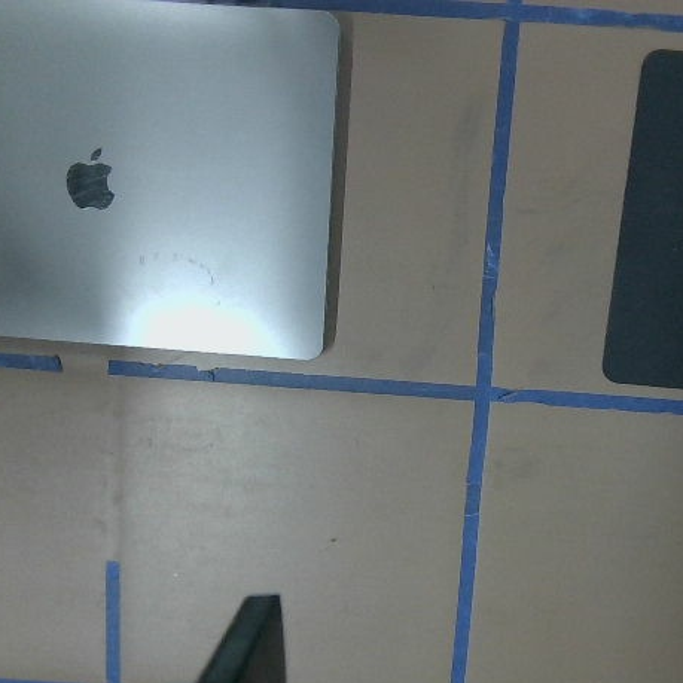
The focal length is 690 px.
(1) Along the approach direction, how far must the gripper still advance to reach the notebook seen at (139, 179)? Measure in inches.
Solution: 11.5 in
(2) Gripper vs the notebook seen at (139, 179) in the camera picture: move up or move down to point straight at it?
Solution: Up
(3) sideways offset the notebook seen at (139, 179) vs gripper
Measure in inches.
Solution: 8.0 in left
